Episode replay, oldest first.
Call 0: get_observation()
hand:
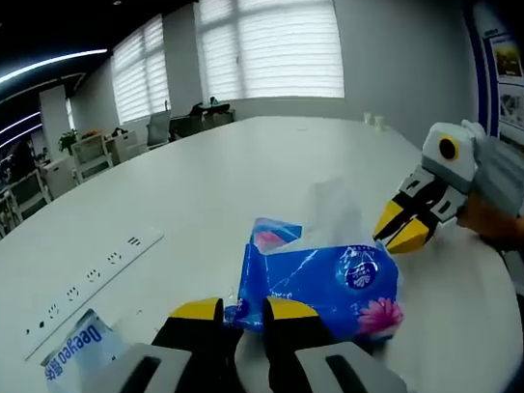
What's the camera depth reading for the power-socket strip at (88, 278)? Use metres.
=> 0.186 metres
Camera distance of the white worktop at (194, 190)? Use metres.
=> 0.409 metres
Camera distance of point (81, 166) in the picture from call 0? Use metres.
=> 1.758 metres
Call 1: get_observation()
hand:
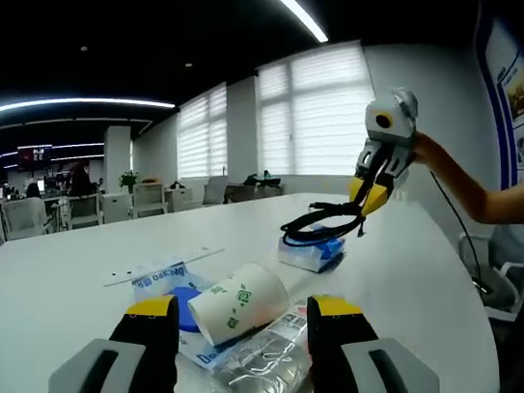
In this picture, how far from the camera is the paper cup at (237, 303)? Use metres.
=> 0.165 metres
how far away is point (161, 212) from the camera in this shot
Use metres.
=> 2.699 metres
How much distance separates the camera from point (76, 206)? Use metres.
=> 1.671 metres
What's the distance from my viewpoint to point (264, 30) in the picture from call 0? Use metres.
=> 1.697 metres
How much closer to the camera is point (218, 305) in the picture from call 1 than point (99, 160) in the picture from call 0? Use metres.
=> 1.774 metres
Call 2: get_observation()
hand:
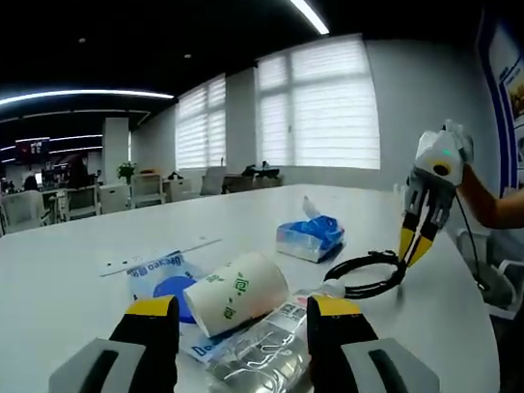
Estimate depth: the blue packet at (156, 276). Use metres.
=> 0.260 metres
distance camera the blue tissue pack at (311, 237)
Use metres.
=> 0.376 metres
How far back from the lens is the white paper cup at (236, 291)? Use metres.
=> 0.163 metres
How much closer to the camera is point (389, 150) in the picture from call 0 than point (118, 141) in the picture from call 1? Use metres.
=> 3.709 metres
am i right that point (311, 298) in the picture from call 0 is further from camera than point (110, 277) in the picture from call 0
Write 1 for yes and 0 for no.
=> 0
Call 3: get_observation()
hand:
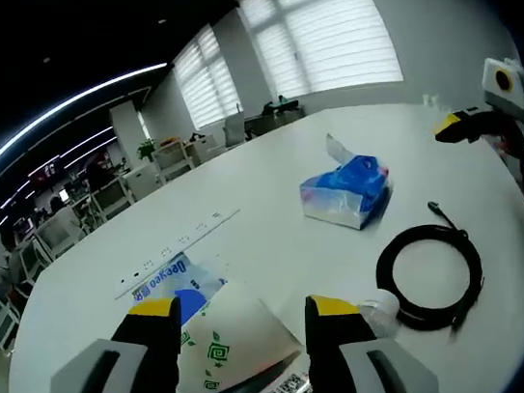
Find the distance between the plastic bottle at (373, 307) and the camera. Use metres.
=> 0.111 metres
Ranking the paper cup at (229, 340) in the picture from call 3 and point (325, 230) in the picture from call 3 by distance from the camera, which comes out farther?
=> point (325, 230) in the picture from call 3
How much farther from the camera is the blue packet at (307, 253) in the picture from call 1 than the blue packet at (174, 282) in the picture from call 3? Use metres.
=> 0.142 metres
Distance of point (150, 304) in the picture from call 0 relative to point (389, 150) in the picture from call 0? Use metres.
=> 0.786 metres
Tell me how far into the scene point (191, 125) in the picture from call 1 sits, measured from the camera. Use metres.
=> 3.914 metres
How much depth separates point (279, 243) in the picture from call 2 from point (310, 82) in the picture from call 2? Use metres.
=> 1.891 metres
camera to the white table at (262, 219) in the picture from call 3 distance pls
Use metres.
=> 0.352 metres
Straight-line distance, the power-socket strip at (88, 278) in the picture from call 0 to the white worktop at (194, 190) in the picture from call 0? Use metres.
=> 0.271 metres
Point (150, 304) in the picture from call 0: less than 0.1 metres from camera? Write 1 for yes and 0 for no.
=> 0
